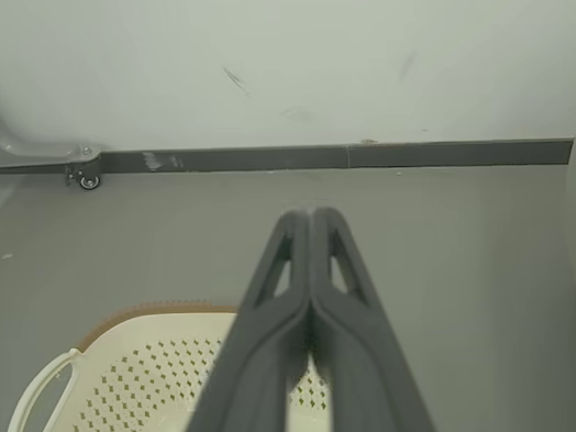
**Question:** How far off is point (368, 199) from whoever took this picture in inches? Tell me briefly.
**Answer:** That's 34.0 in.

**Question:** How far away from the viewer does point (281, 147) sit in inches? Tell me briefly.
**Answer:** Depth: 36.9 in.

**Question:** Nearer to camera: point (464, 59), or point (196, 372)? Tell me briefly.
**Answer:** That's point (196, 372).

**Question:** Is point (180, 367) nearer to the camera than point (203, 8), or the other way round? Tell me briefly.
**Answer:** Point (180, 367) is in front.

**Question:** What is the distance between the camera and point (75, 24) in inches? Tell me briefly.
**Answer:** It's about 34.3 in away.

